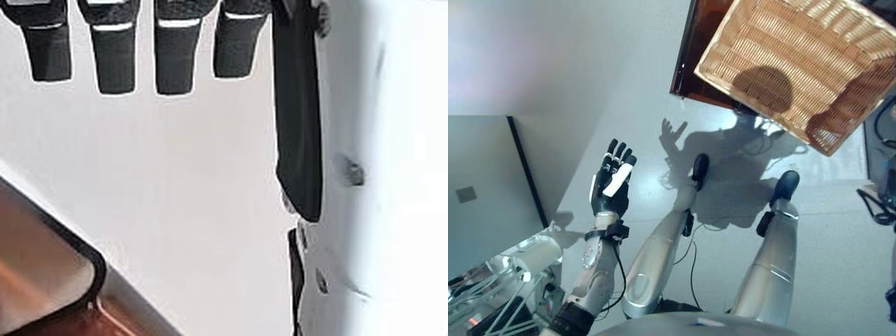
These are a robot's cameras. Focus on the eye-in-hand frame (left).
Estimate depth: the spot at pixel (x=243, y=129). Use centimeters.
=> 92.4 cm
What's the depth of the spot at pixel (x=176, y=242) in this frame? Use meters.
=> 0.855 m
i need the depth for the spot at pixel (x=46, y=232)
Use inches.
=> 15.3 in
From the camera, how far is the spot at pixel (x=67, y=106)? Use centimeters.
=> 65.1 cm
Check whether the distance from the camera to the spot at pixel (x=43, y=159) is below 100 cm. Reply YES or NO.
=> YES
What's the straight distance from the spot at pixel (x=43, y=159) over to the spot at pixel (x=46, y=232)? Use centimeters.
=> 27.4 cm
